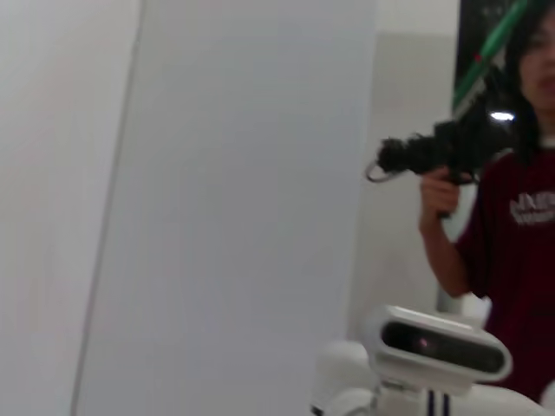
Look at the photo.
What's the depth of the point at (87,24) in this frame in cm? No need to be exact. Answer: 70 centimeters.
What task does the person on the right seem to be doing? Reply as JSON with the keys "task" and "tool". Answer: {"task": "holding up a device, possibly filming", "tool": "black handheld device resembling a camera rig"}
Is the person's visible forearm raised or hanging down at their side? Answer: Raised
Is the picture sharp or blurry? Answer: Blurry and soft
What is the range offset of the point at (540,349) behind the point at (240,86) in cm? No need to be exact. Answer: 16 centimeters.
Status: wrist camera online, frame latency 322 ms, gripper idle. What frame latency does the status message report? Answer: The reported frame latency is 322 ms.
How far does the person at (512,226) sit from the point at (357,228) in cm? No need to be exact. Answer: 45 centimeters.
